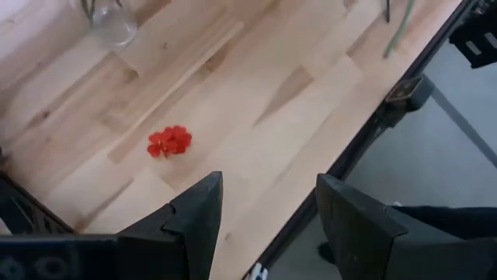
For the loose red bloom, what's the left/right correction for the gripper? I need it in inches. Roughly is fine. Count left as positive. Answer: 4
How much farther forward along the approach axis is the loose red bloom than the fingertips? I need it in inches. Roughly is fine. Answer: 8
